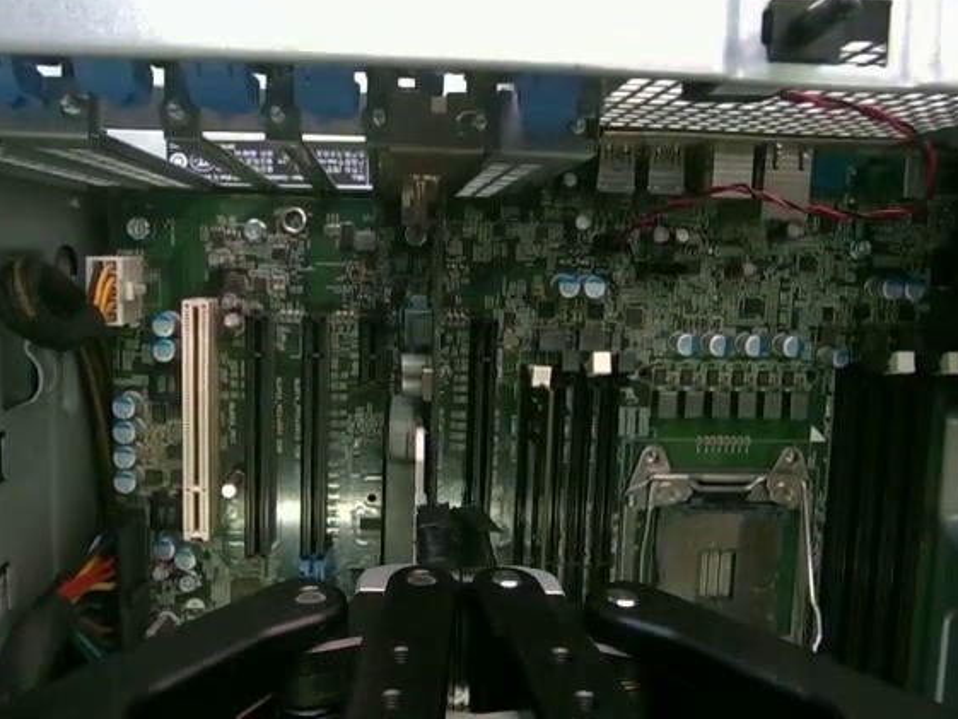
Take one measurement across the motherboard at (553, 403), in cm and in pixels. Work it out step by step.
True span ≈ 27.1 cm
Edge pixels: (118, 394), (832, 409)
Span in pixels = √((832 - 118)² + (409 - 394)²) = 714 px
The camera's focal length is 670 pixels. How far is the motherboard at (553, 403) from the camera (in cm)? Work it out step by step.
Depth = focal length · true span / span in pixels = 670 · 27.1 / 714 = 25.4 cm
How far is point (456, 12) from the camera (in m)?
0.095
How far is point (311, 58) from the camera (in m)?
0.096
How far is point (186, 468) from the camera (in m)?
0.238
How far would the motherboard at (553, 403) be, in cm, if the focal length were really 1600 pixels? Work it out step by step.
Depth = focal length · true span / span in pixels = 1600 · 27.1 / 714 = 60.7 cm
